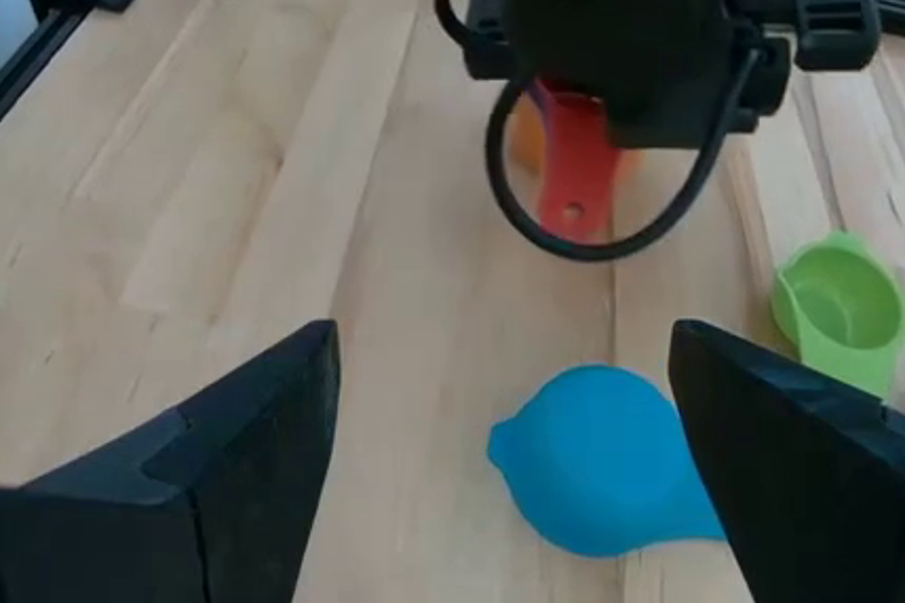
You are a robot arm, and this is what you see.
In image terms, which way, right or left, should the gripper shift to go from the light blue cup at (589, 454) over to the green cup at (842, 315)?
right
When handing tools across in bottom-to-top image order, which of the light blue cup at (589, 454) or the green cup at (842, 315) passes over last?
the green cup
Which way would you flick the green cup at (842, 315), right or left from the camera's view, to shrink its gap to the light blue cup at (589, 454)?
left
